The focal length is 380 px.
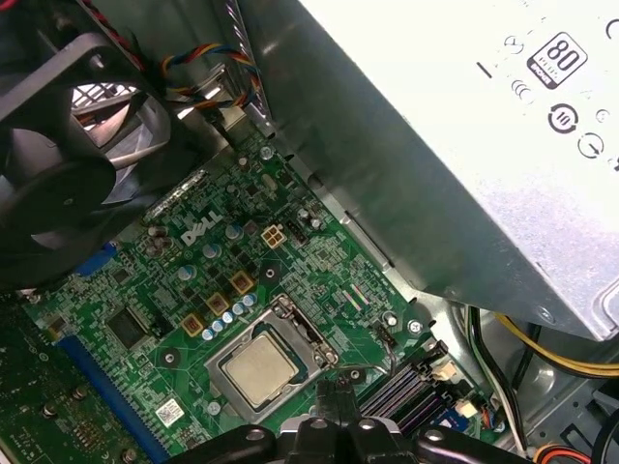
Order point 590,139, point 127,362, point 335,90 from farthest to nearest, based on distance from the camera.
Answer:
point 127,362, point 335,90, point 590,139

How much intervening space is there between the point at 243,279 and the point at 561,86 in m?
0.173

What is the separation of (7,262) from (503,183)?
169 mm

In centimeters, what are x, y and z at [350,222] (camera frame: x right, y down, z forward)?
(2.5, -0.8, 23.1)

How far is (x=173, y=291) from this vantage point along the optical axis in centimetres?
22.2

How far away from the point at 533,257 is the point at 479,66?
1.71 inches

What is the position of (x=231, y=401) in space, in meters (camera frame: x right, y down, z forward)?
(-0.044, 0.093, 0.215)

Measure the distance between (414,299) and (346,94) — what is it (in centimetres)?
16.2

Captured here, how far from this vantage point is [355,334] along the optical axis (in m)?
0.220

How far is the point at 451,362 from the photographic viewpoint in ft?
0.709

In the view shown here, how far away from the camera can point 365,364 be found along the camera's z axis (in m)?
0.219

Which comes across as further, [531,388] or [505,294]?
[531,388]

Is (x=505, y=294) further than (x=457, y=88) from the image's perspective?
Yes

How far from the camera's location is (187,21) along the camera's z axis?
0.146 metres

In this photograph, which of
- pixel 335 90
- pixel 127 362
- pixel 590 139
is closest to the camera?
pixel 590 139

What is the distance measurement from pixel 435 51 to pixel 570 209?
0.148ft

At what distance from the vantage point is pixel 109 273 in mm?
223

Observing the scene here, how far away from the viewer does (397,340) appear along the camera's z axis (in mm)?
220

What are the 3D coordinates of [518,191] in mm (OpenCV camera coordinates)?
(45, -10, 82)

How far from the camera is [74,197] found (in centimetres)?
12.8

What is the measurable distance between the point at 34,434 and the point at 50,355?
0.048 m

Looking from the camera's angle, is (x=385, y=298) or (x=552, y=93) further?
(x=385, y=298)

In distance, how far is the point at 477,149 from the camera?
0.271 ft
